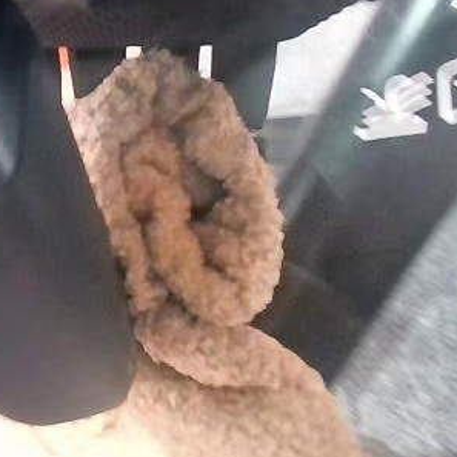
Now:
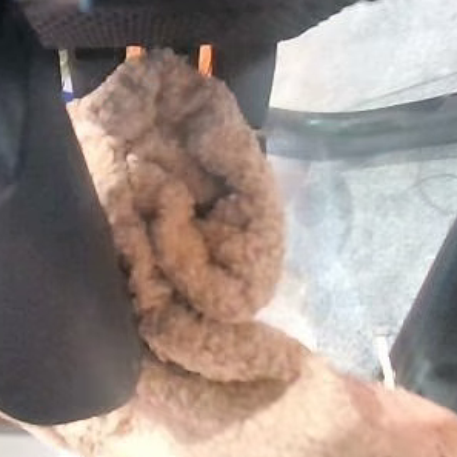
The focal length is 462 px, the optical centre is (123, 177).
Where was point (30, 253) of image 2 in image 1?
on the gripper
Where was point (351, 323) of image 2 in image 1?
hidden
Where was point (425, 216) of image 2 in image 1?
hidden
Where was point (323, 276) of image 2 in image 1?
hidden
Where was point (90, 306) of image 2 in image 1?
moved
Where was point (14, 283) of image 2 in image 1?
on the gripper
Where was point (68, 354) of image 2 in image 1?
moved
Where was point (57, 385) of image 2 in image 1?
moved
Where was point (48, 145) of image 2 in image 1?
on the gripper
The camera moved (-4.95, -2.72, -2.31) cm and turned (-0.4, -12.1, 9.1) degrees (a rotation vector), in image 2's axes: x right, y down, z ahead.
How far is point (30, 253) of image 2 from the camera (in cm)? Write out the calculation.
Same point in image 1: it moves with the camera, so can't triangulate
Depth: about 6.4 cm
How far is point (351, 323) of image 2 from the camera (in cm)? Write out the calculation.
Same point in image 1: hidden, so can't triangulate
Depth: about 66.8 cm
